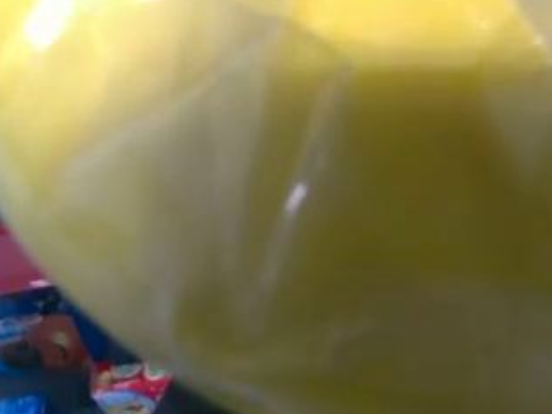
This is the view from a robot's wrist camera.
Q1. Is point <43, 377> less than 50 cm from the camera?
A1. no

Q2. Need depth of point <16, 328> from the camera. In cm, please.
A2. 68.0 cm

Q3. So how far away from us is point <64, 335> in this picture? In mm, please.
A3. 686 mm

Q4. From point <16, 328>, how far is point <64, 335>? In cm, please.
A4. 5.0 cm

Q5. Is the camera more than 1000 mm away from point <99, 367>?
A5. no

